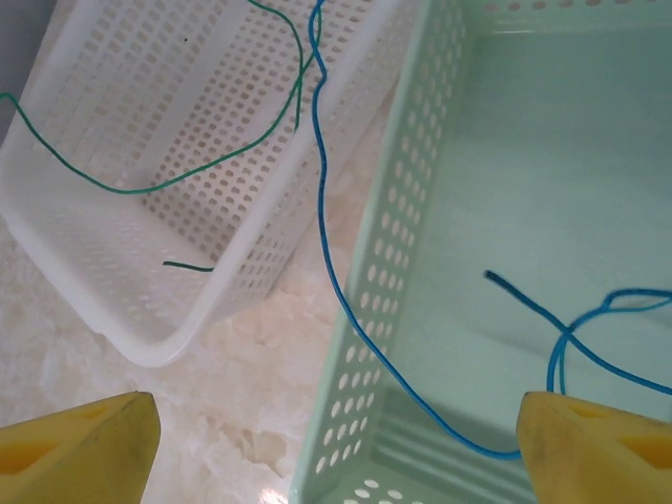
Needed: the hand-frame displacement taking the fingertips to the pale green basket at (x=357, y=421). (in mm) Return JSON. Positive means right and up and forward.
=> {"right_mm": 13, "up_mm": -126, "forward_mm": 112}
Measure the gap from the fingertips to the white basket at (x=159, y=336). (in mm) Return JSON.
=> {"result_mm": 170}
